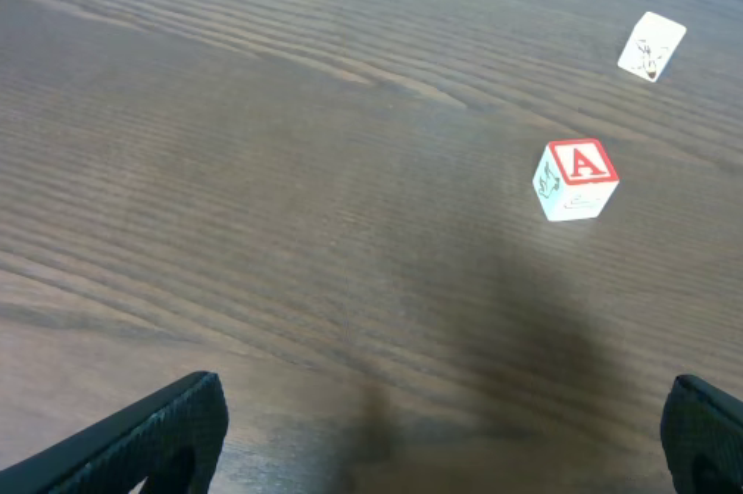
**Whether the block at pixel (576, 183) is to the gripper's right.**
yes

**how far till the fingertips are even with the block at pixel (576, 183)
Give it in metres. Just the number.**
0.146

